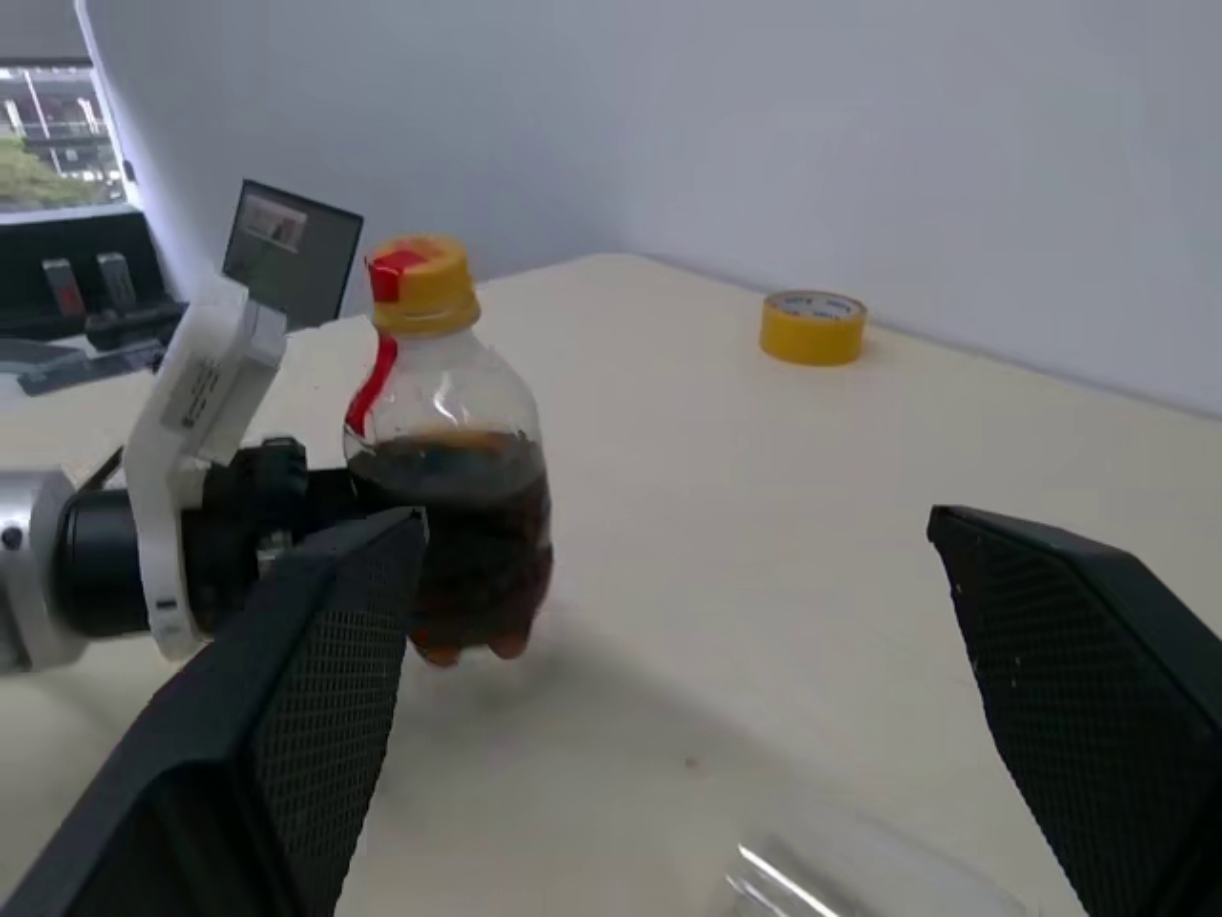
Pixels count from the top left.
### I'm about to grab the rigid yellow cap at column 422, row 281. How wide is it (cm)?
A grasp on the rigid yellow cap at column 422, row 281 requires a jaw opening of about 3.1 cm.

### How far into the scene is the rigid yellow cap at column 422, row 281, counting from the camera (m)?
In this image, the depth of the rigid yellow cap at column 422, row 281 is roughly 0.227 m.

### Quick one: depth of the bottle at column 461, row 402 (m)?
The estimated depth of the bottle at column 461, row 402 from the camera is 0.244 m.

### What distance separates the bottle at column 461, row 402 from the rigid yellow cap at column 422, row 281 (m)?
A straight line from the bottle at column 461, row 402 to the rigid yellow cap at column 422, row 281 would be 0.040 m long.

